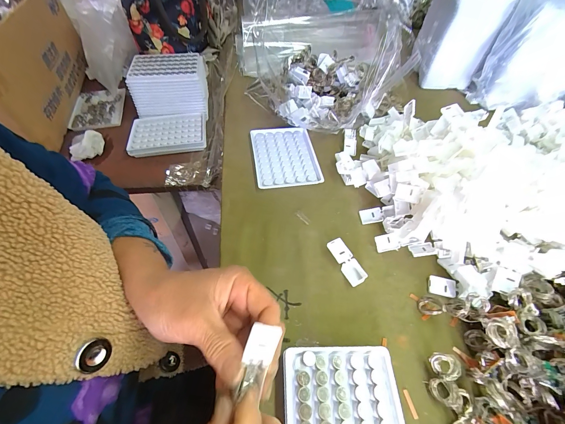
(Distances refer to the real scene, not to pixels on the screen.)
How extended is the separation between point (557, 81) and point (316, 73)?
0.397 metres

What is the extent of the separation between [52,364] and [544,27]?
2.316ft

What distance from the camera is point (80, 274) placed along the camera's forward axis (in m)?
0.203

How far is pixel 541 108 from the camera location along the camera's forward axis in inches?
18.32

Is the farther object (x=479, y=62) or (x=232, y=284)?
(x=479, y=62)

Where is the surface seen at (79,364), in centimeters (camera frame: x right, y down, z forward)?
(-14.4, 10.8, 19.5)

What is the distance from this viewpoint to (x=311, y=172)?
15.79 inches

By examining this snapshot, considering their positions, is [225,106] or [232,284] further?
[225,106]

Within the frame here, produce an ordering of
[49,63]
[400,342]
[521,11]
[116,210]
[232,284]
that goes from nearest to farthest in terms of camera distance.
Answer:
[232,284] < [400,342] < [116,210] < [521,11] < [49,63]

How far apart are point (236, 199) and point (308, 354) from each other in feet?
0.689

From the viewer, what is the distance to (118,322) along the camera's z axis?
0.725 ft

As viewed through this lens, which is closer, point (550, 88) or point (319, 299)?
point (319, 299)

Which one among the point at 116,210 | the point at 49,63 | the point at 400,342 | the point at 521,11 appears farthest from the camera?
the point at 49,63

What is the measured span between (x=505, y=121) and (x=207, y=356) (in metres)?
0.585

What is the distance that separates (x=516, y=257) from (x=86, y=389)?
41.8 centimetres

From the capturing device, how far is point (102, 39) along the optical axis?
0.516 m

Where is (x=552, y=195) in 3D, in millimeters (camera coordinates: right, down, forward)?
(309, -19, 313)

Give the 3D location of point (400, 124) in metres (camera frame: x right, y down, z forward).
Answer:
(0.167, -0.124, 0.387)

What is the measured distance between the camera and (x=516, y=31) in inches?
17.10

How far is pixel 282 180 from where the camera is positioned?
39.2 cm

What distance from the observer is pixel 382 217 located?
0.355 meters

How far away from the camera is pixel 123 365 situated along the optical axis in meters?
0.226
